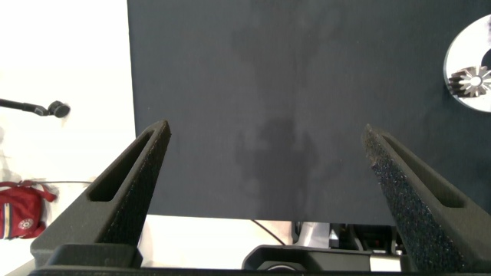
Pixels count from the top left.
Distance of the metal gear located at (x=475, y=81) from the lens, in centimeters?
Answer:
34.8 centimeters
